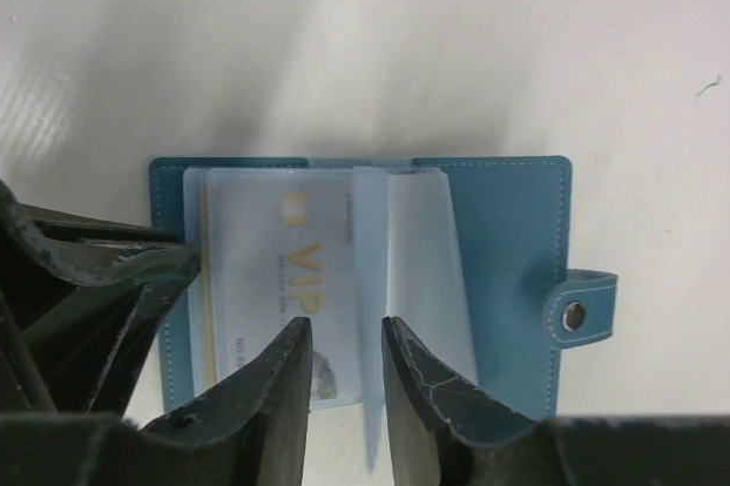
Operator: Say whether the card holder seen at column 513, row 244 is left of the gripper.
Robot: nope
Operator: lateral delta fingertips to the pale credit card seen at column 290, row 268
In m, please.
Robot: left by 0.020 meters
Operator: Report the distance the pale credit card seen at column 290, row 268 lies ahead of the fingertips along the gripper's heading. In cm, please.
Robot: around 3.5 centimeters
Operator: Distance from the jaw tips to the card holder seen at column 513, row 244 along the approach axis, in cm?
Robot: around 3.5 centimeters
